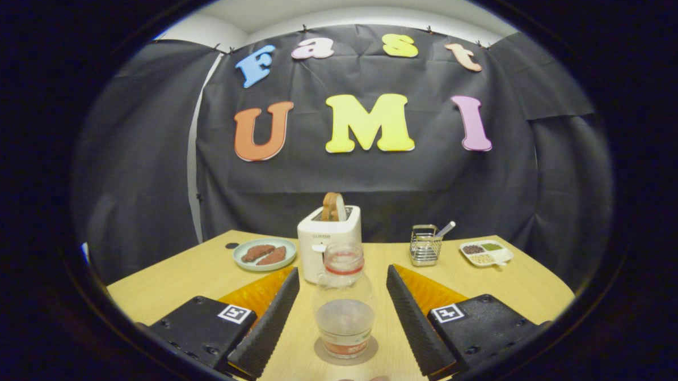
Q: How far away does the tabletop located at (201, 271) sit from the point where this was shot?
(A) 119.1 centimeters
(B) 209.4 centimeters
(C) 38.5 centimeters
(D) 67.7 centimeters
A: C
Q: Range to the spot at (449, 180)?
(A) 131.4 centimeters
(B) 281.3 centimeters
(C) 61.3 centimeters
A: C
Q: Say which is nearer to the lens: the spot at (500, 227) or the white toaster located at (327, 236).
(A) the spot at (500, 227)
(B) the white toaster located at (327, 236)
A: B
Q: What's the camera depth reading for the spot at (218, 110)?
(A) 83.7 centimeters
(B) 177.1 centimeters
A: A
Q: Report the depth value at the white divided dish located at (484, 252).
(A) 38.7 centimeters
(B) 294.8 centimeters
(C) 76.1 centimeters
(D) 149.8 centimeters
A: A
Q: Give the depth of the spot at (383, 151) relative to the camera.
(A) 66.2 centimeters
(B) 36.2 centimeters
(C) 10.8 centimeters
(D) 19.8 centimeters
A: A
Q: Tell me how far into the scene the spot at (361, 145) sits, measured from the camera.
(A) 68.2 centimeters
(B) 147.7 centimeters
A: A
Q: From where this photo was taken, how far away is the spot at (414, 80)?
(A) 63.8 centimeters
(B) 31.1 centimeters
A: A
